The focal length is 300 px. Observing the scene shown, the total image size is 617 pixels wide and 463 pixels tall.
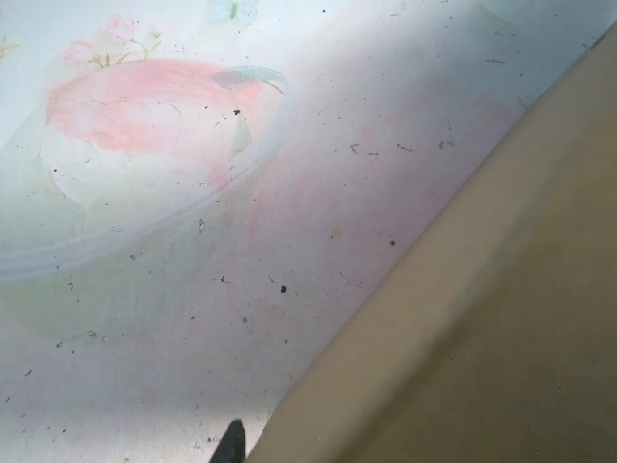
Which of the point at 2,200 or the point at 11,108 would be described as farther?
the point at 11,108

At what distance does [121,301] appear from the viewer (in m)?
0.176

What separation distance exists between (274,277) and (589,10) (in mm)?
268

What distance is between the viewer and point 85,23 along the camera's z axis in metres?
0.252

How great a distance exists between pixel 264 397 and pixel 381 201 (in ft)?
0.415

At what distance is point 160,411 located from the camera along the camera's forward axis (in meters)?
0.155

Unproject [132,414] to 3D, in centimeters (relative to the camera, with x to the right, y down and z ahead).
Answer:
(-9.9, 9.6, 15.5)

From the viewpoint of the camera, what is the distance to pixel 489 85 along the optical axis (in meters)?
0.215

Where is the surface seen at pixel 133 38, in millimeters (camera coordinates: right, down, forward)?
(-141, -143, 244)

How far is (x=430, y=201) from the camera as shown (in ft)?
0.624

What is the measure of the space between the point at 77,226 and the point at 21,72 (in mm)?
147

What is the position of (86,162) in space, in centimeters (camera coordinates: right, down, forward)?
(-16.0, -4.6, 20.9)

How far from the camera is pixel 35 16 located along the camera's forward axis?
25.7cm

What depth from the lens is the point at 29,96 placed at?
0.231 meters

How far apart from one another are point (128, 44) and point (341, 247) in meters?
0.227

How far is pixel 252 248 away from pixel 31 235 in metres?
0.154

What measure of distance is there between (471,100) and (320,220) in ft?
0.408

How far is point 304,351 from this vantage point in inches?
6.45

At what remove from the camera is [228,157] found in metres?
0.206

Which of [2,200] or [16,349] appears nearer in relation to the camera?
[16,349]

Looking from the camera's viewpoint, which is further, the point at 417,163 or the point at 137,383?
the point at 417,163

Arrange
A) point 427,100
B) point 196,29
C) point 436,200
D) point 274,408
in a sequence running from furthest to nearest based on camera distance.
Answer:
point 196,29, point 427,100, point 436,200, point 274,408

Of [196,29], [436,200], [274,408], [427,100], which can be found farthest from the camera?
[196,29]
